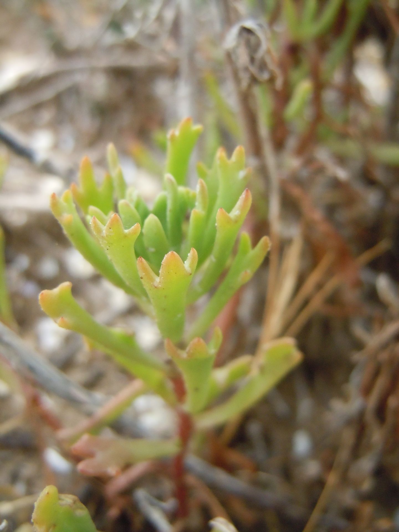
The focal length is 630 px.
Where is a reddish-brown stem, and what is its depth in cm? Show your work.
Pixel: (181, 454)
Edge pixels: (181, 379), (181, 517)
Size in the image = 517 − 379 = 138 px
True size ≈ 2.5 cm
Distance = focal length × true size / size in the image = 630 × 2.5 / 138 = 11.4 cm
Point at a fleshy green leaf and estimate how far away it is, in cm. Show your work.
Pixel: (104, 337)
Edge pixels: (43, 291), (169, 393)
Size in the image = √((169 − 43)² + (393 − 291)²) = 162 px
True size ≈ 2.4 cm
Distance = focal length × true size / size in the image = 630 × 2.4 / 162 = 9.3 cm
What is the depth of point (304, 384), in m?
0.158
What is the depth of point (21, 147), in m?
0.126
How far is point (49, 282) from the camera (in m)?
0.160
